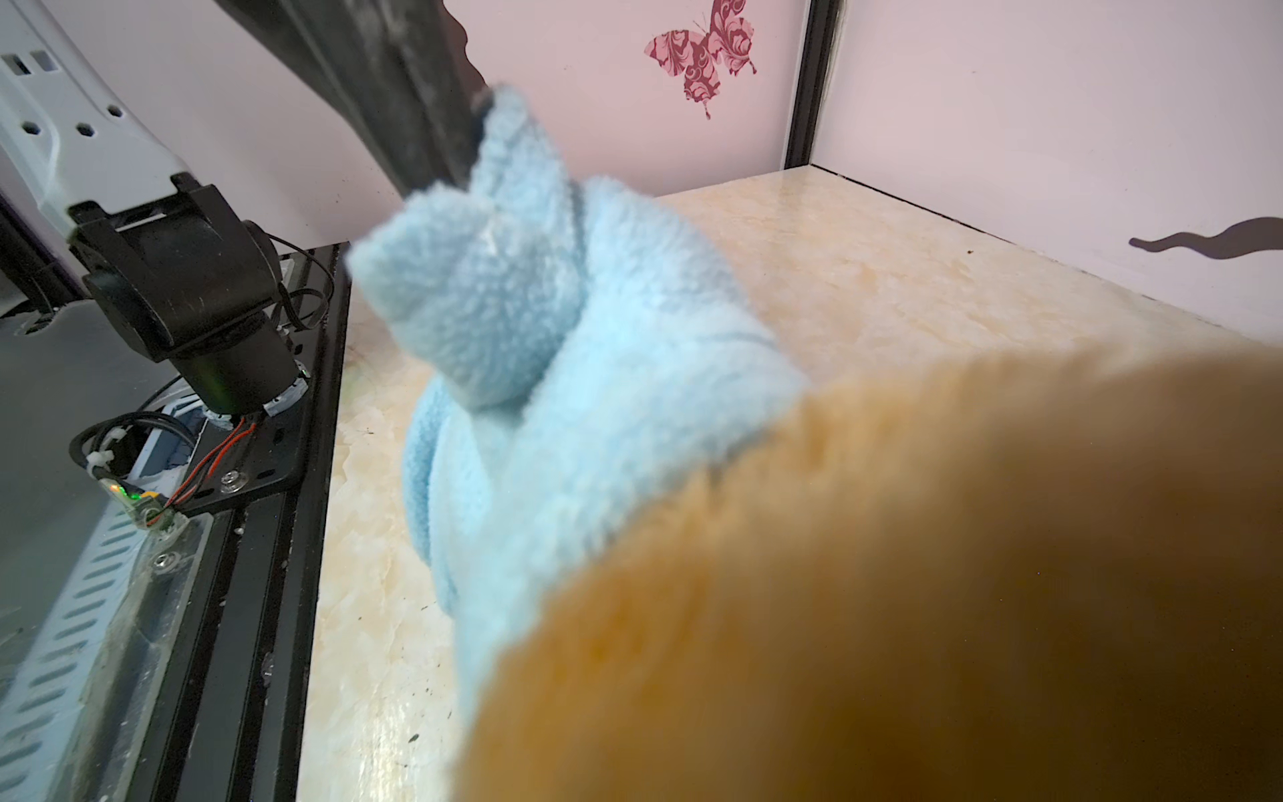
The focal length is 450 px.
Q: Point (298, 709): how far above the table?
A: 0 mm
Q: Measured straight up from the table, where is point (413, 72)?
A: 228 mm
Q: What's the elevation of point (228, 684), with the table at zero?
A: 0 mm
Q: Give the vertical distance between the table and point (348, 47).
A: 231 mm
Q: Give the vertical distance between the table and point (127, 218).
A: 153 mm
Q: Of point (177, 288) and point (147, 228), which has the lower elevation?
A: Point (177, 288)
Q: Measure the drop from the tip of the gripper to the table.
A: 137 mm
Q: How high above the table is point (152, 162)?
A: 172 mm
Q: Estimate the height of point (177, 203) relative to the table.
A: 152 mm
